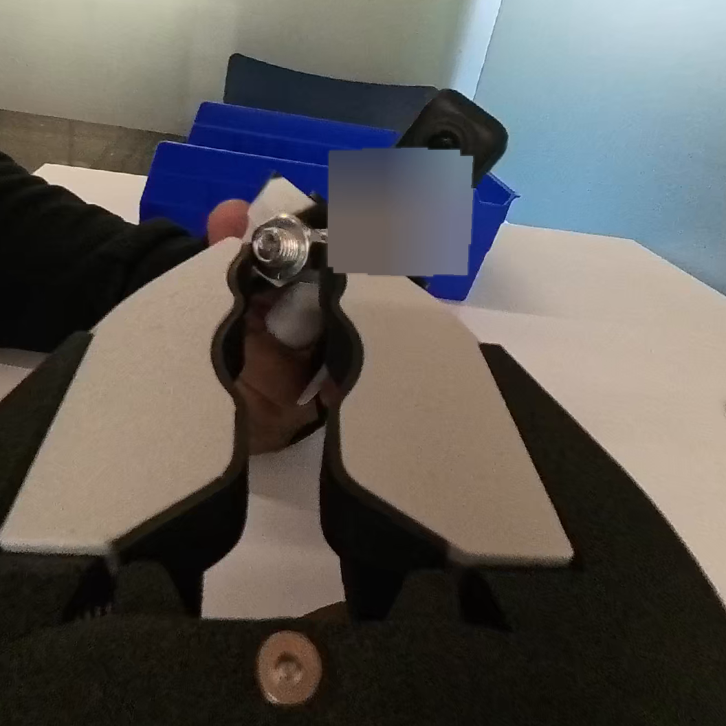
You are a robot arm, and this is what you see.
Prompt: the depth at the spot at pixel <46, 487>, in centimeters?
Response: 6.5 cm

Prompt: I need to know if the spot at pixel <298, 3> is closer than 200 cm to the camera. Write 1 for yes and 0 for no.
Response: 1

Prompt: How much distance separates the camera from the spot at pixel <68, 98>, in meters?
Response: 1.124 m

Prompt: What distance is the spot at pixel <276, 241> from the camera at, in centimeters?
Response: 13.0 cm

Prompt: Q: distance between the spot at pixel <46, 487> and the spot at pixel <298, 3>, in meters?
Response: 1.358 m

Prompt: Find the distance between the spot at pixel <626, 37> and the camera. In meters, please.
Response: 0.807 m

